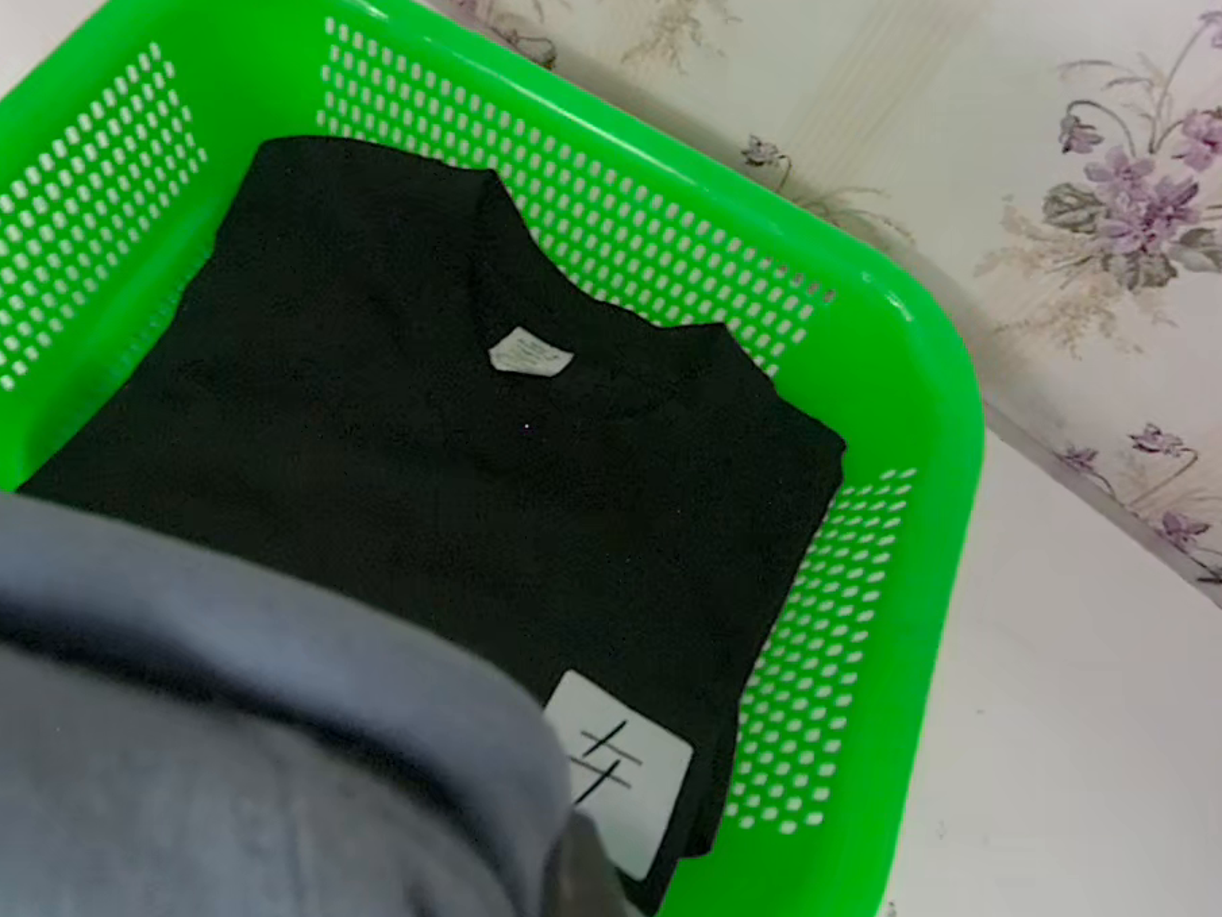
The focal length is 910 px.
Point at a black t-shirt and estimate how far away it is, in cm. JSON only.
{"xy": [442, 451], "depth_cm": 38.3}
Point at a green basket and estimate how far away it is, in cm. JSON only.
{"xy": [905, 409], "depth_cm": 35.6}
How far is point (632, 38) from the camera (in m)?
0.492
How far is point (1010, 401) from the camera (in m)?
0.481
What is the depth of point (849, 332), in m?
0.375
